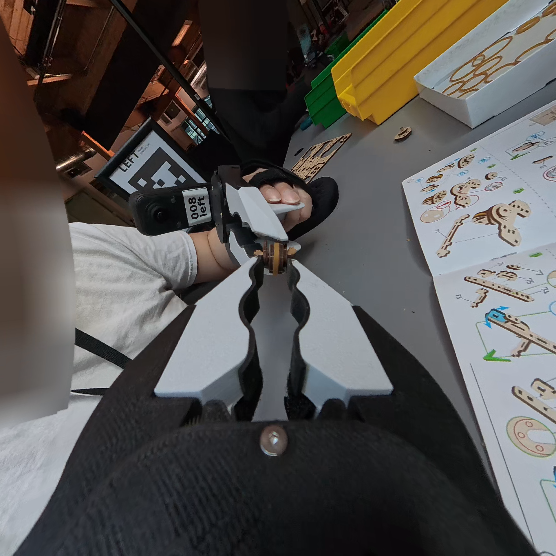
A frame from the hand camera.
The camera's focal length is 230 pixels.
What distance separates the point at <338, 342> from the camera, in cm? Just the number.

7.8

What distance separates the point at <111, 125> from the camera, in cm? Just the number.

455.4

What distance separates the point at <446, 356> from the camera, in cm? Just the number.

14.4

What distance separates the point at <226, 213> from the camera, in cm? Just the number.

23.8

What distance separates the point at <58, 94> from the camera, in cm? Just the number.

396.1

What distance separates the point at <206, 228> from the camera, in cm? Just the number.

88.3

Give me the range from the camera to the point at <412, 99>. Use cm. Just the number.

39.4

